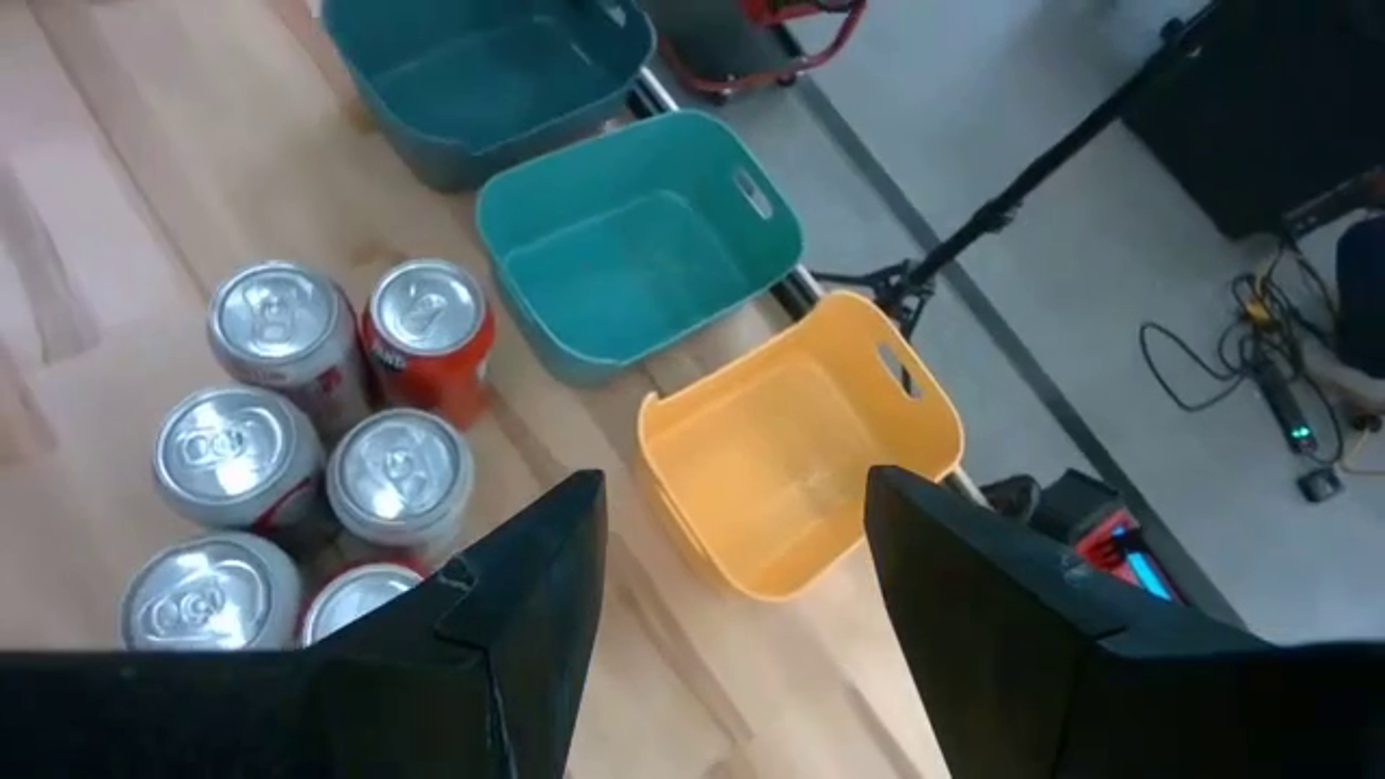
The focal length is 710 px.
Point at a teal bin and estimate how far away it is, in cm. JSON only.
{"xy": [641, 234], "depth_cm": 54.8}
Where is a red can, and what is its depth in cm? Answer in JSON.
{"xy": [429, 317], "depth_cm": 35.0}
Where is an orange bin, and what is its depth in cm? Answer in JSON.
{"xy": [762, 444], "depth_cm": 51.1}
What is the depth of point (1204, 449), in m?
1.82
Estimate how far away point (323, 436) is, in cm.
37.8
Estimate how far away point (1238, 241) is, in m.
2.21
